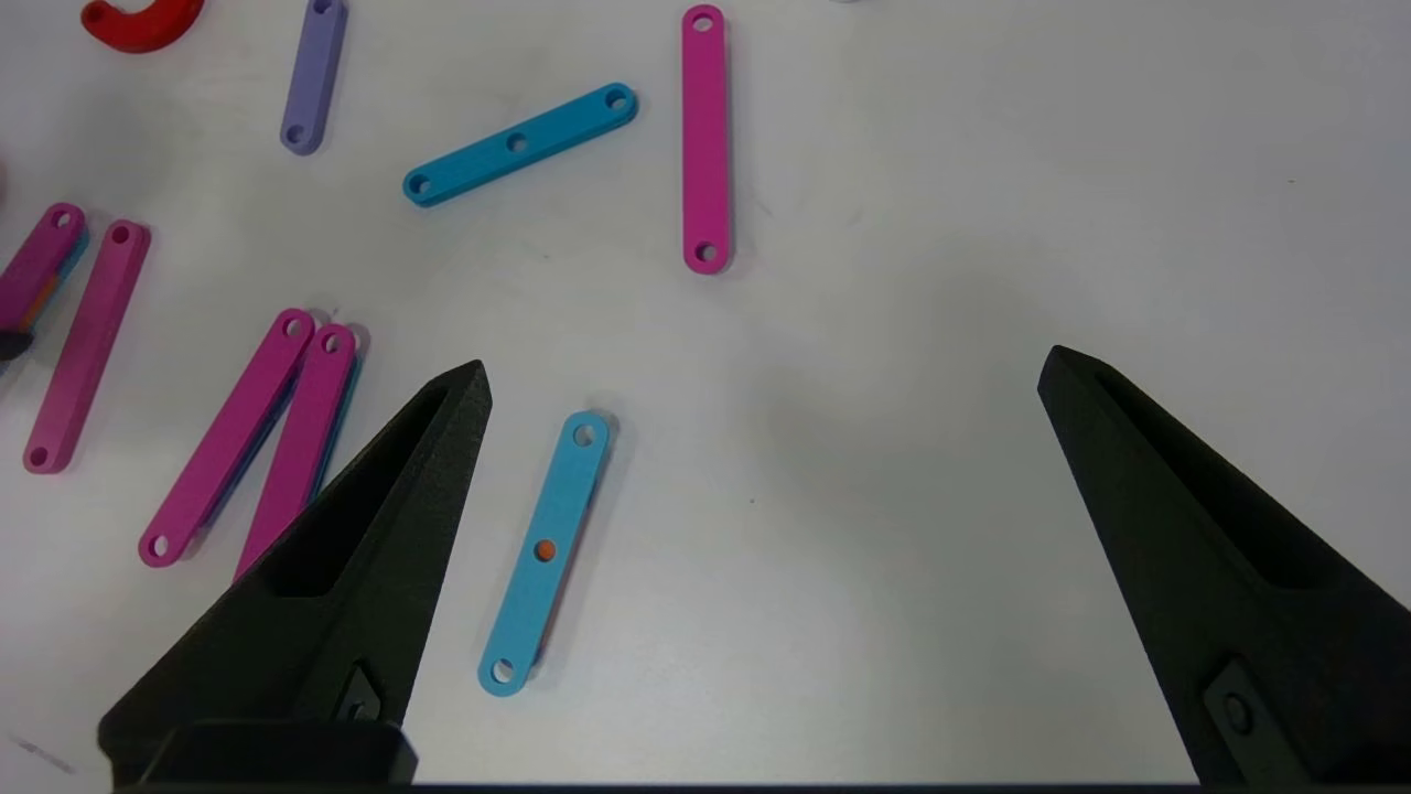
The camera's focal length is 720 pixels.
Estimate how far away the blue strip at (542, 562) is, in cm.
28.8
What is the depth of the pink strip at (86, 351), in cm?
34.2
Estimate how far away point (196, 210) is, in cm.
35.8
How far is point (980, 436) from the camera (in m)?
0.296
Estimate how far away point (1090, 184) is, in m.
0.310
